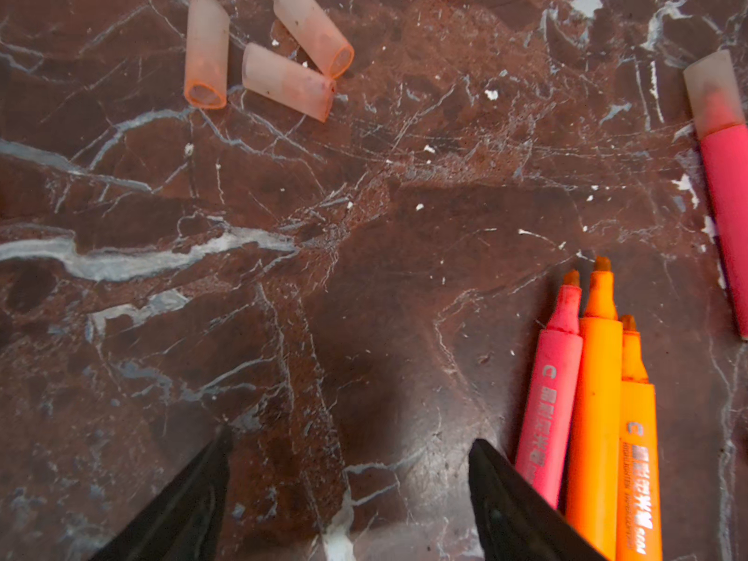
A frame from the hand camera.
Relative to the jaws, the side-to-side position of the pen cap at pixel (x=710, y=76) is 0.182 metres to the right.
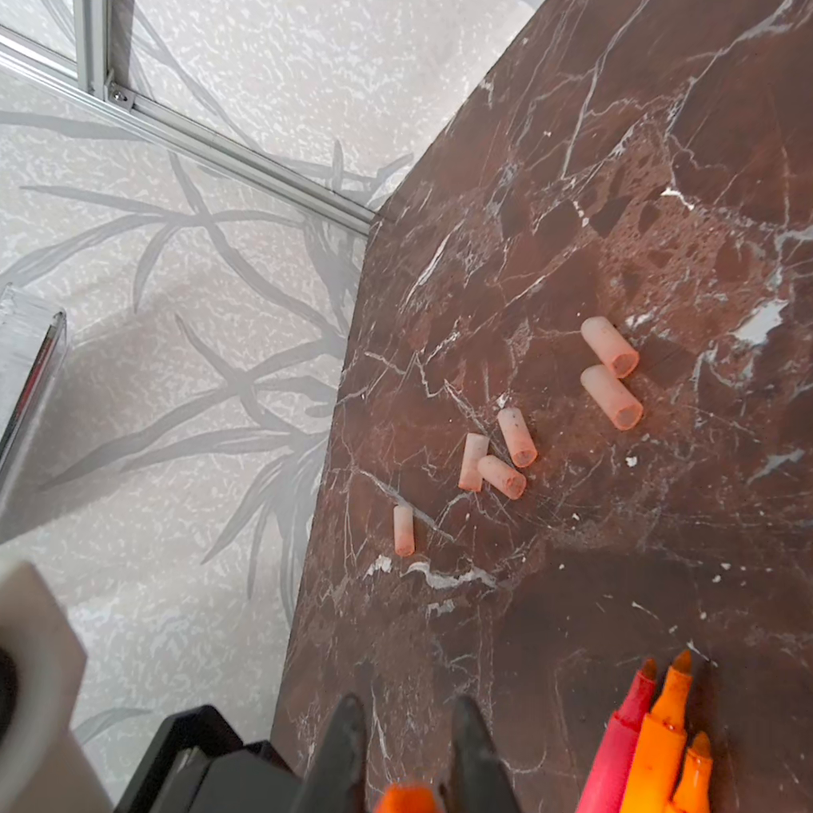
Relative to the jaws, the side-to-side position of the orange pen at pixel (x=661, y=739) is 0.101 metres to the right.
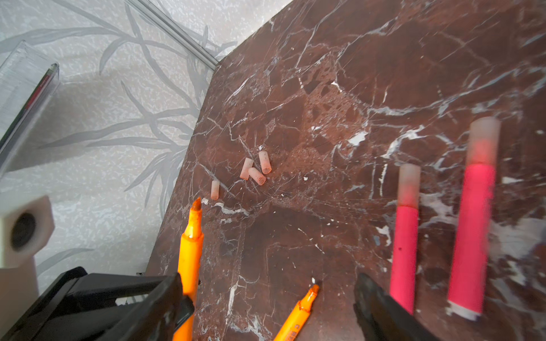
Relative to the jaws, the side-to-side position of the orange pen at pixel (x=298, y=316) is 0.035 metres to the right.
